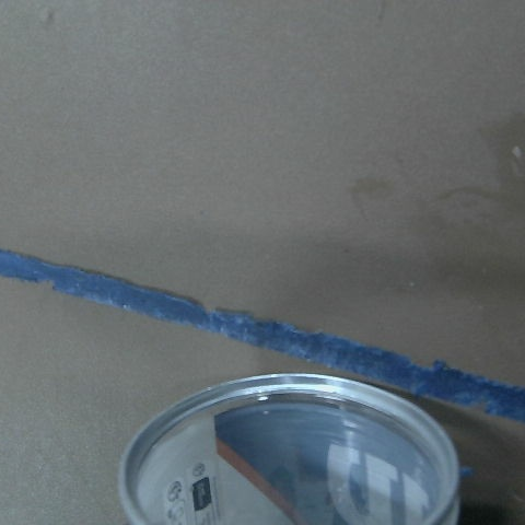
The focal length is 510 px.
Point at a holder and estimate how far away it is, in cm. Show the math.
Position in the image: (287, 471)
Edges: (126, 449), (454, 449)
Span in the image = 454 − 126 = 328 px
Physical span ≈ 9.0 cm
Depth = focal length × physical span / span in the image = 510 × 9.0 / 328 = 14.0 cm
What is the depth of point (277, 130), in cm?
13.8
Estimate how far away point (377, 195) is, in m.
0.135
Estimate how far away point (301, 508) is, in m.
0.149
